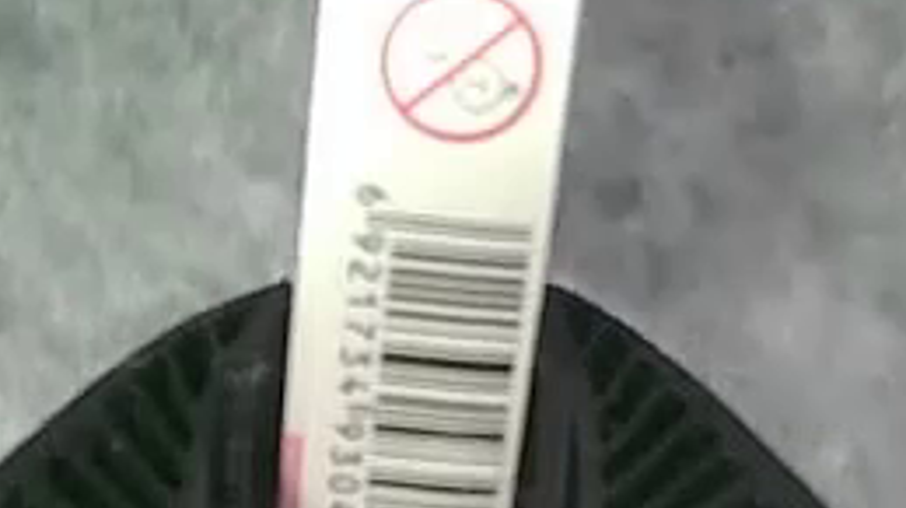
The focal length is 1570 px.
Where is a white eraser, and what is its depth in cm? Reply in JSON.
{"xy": [453, 124], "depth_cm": 10.8}
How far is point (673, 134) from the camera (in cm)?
13.9
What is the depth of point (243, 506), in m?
0.114
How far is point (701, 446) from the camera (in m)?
0.111
